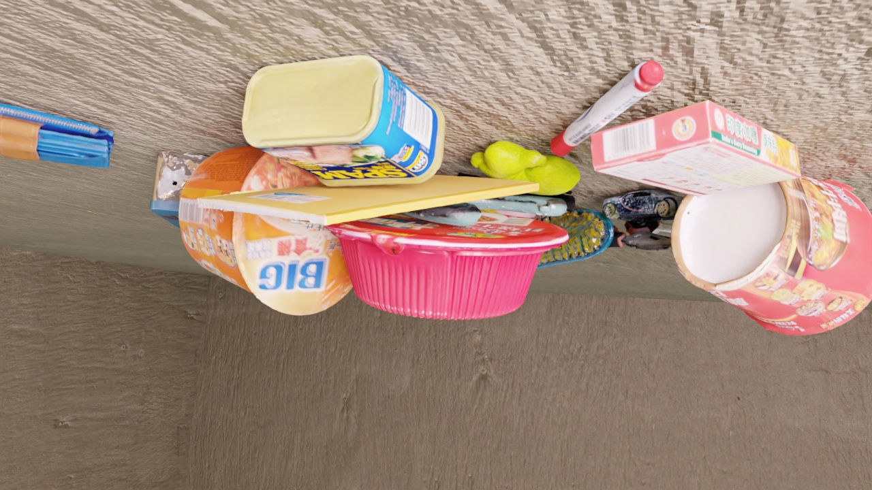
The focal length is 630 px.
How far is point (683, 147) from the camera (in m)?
0.41
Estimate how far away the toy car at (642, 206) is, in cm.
62.4
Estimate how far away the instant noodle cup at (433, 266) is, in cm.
49.2
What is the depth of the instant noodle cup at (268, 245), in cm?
54.9
